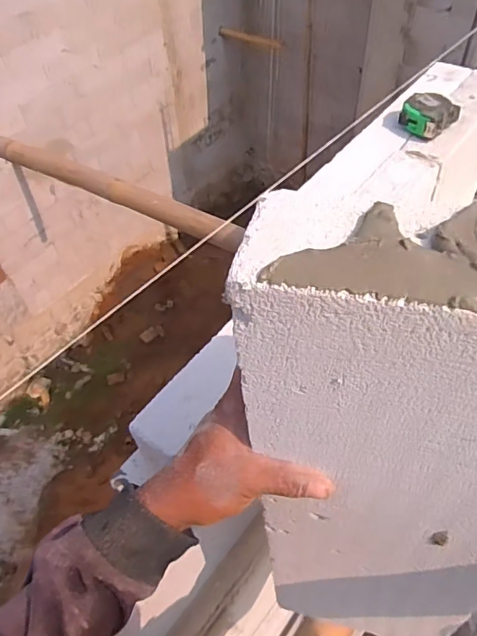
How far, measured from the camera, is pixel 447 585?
1.426 feet

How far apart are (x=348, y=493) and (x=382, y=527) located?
68mm

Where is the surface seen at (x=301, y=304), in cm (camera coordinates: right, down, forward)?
(2.8, -0.6, 22.2)

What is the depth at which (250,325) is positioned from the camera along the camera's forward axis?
9.58 inches

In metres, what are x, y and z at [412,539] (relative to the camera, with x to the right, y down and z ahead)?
(0.133, 0.170, 0.381)

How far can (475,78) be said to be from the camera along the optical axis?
91.6 centimetres

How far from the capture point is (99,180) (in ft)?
4.961

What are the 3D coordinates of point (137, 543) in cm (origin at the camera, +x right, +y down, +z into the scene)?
(-6.7, 15.1, 33.0)

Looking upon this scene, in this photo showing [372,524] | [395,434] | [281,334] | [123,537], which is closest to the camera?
[281,334]

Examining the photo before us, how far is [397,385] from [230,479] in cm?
14.4

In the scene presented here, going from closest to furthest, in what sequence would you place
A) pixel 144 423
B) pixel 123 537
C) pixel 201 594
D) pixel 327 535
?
1. pixel 123 537
2. pixel 327 535
3. pixel 144 423
4. pixel 201 594

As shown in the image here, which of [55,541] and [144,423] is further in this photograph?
[144,423]

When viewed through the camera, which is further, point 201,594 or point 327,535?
point 201,594

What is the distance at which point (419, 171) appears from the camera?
0.754 metres

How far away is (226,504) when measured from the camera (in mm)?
335

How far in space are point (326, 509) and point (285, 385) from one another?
0.161 metres

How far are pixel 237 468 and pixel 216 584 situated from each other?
2.108 ft

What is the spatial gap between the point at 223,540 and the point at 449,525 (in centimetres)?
50.4

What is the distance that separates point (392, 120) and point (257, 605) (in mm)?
1178

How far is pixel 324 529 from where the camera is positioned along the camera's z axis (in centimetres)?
42.4

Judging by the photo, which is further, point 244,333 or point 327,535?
point 327,535

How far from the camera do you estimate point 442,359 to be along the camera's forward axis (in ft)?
0.739

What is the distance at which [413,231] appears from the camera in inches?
9.30
